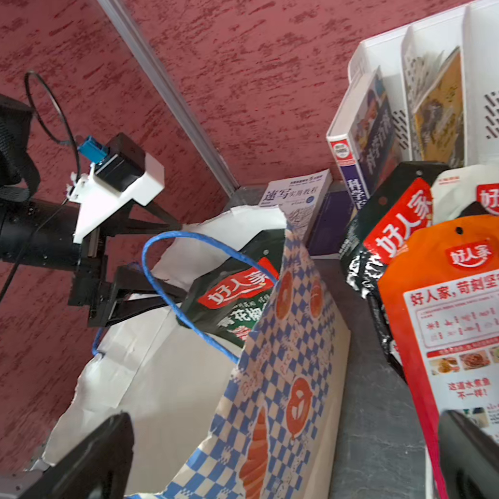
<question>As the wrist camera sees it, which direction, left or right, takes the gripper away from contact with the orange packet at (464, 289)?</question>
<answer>left</answer>
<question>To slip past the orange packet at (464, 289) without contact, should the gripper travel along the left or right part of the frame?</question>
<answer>left</answer>
